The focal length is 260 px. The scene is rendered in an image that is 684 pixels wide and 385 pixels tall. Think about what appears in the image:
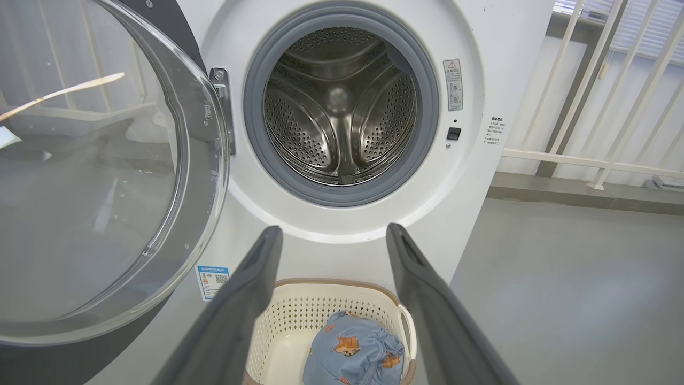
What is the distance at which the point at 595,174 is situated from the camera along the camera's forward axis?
4.413 ft

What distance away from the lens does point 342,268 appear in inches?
23.03

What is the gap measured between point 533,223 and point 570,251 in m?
0.19

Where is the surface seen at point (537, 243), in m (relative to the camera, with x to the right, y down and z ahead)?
(0.757, 0.217, 1.006)

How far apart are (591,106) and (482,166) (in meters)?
1.25

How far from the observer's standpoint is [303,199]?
52.4 cm

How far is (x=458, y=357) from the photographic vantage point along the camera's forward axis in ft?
0.20

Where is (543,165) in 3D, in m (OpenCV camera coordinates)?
(1.123, -0.121, 1.444)

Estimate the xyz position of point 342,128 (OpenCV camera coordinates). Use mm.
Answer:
(5, -157, 712)

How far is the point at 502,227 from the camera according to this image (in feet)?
3.59

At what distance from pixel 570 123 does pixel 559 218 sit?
506mm

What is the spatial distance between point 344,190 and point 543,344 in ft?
2.01

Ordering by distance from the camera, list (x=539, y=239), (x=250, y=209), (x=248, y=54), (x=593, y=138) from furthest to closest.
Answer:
1. (x=593, y=138)
2. (x=539, y=239)
3. (x=250, y=209)
4. (x=248, y=54)

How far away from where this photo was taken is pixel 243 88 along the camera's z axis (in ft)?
1.37

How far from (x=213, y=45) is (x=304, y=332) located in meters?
0.59

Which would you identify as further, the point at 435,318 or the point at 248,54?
the point at 248,54

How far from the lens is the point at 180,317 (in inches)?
23.43

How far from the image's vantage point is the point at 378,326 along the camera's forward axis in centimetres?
51.9

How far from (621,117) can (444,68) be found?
4.703 feet

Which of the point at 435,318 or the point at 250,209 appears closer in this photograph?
the point at 435,318

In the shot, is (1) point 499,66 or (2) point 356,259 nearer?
(1) point 499,66

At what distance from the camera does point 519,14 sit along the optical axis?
37.6cm

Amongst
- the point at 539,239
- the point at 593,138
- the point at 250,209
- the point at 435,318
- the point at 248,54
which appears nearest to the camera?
the point at 435,318
